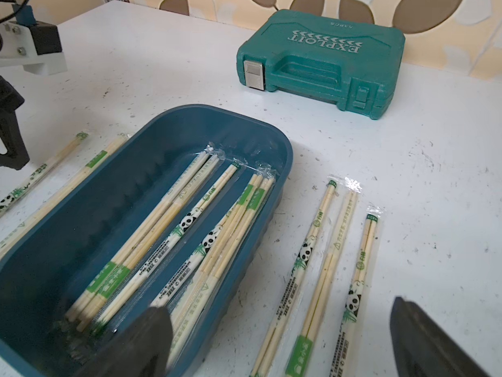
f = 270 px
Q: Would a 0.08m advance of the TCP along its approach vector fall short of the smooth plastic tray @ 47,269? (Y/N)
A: Y
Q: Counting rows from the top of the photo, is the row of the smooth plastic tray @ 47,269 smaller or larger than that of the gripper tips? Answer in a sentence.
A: The row number is smaller for the smooth plastic tray @ 47,269.
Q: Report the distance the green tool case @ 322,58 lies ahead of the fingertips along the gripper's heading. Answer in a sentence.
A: The green tool case @ 322,58 is 0.384m ahead.
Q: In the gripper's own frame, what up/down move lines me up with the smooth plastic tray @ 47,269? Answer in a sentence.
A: It's 0.086m down.
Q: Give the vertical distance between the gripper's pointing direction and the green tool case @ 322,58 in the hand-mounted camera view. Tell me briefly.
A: 0.042m up.
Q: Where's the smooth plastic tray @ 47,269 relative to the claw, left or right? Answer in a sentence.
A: That's left.
